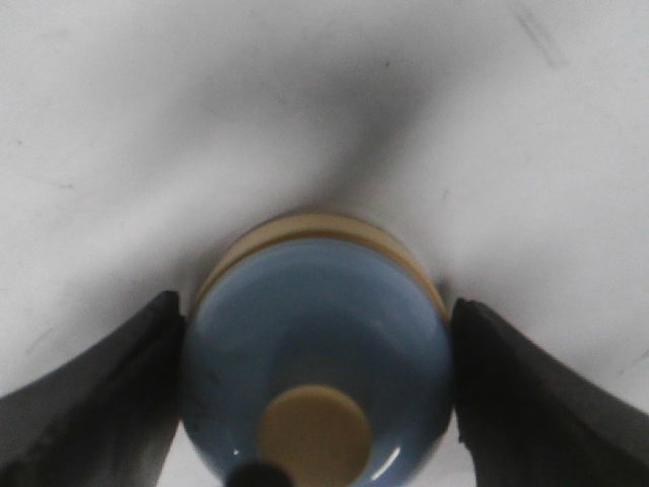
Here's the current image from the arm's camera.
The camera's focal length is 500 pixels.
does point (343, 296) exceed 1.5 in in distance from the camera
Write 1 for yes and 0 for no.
1
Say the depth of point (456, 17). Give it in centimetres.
12.2
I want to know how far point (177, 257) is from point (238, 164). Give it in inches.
1.1
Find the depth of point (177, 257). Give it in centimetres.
12.6
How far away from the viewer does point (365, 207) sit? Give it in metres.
0.127
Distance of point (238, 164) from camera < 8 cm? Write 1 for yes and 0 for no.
0
